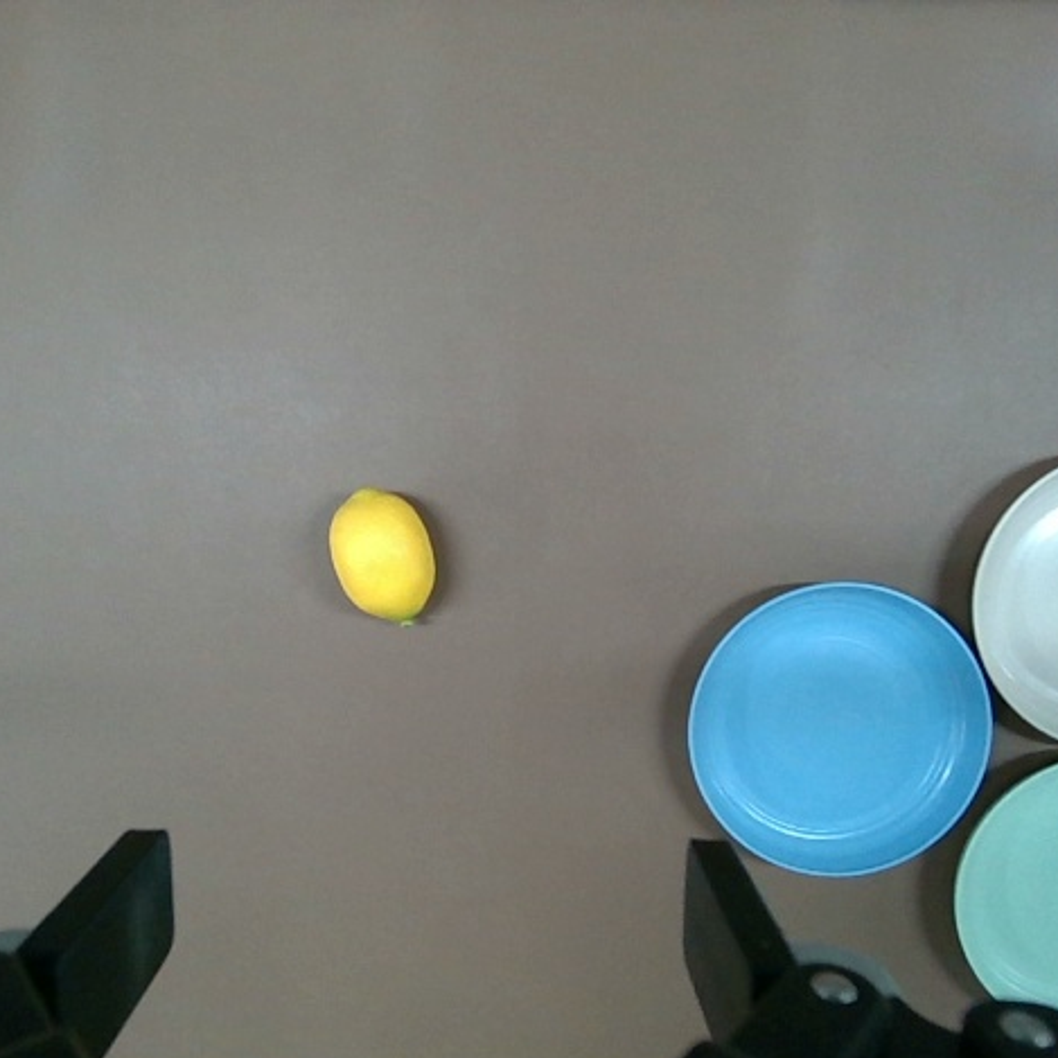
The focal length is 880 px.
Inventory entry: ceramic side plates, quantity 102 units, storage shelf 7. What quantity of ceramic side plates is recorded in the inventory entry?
The recorded quantity is 102 units.

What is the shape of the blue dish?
The blue dish is round.

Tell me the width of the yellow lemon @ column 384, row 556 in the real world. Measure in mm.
73

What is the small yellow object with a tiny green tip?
The small yellow object is a lemon.

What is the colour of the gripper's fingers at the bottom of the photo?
The gripper's fingers are black.

